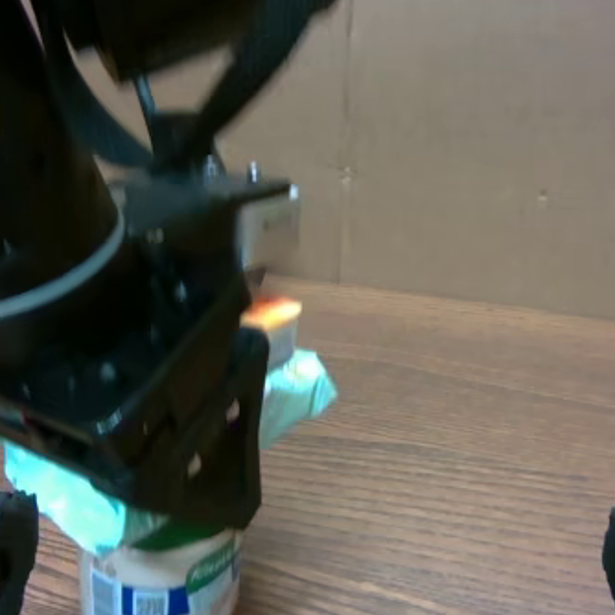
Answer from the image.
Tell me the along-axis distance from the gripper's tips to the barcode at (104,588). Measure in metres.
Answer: around 0.082 metres
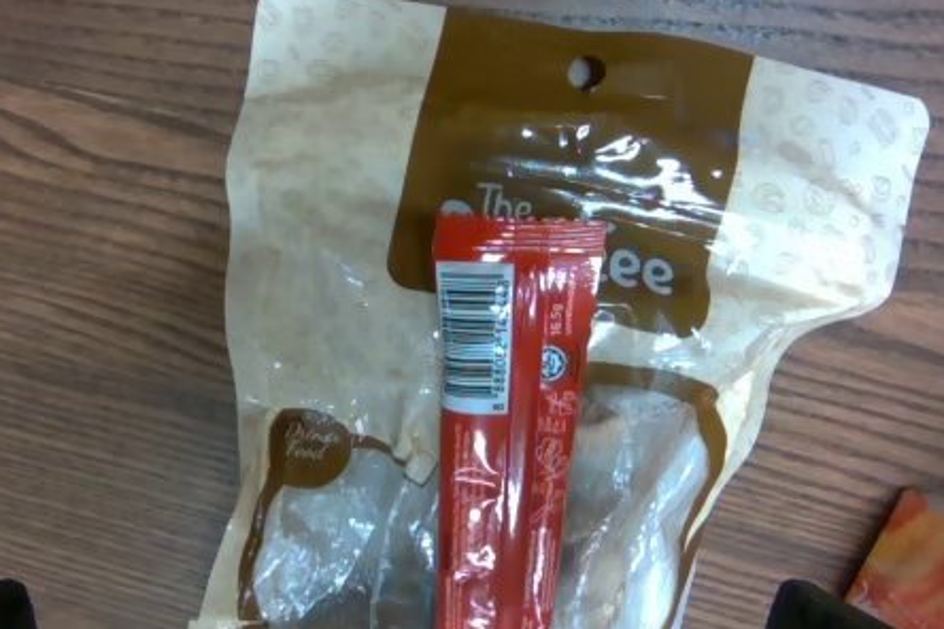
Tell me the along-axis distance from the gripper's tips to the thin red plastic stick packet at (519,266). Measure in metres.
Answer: around 0.064 metres
